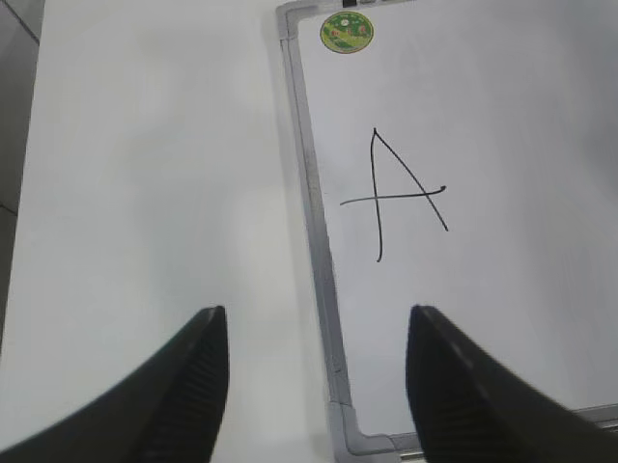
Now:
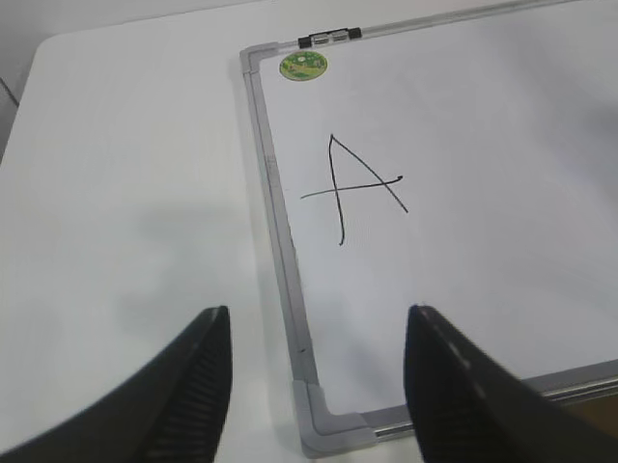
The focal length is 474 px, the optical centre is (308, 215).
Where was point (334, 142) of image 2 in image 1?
[377, 139]
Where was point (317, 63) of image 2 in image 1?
[362, 29]
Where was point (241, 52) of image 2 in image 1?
[278, 9]
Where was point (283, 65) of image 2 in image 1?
[324, 29]
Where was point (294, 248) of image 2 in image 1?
[332, 262]
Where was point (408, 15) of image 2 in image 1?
out of view
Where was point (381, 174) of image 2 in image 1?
[424, 182]
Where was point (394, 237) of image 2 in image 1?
[431, 258]
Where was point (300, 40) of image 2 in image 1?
out of view
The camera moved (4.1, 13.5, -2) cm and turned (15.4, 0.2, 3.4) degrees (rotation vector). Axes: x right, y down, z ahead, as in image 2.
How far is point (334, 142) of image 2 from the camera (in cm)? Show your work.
In image 1: (377, 139)
Lens distortion: small
Corrected for the turn = (377, 139) rotated by (-15.4, -0.2, -3.4) degrees = (374, 263)
Parallax in y = 263 - 142 = 121 px
Pixels from centre = 263 - 215 = 48 px
Depth = (focal length * move down - pixels from centre * move ahead) / parallax = (474 * 13.5 - 48 * (-2)) / 121 = (6399 - (-96)) / 121 = 6495 / 121 = 53.7 cm
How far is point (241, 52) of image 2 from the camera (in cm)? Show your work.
In image 1: (278, 9)
Lens distortion: small
Corrected for the turn = (278, 9) rotated by (-15.4, -0.2, -3.4) degrees = (271, 149)
Parallax in y = 149 - 52 = 97 px
Pixels from centre = 149 - 215 = -66 px
Depth = (focal length * move down - pixels from centre * move ahead) / parallax = (474 * 13.5 - (-66) * (-2)) / 97 = (6399 - 132) / 97 = 6267 / 97 = 64.6 cm
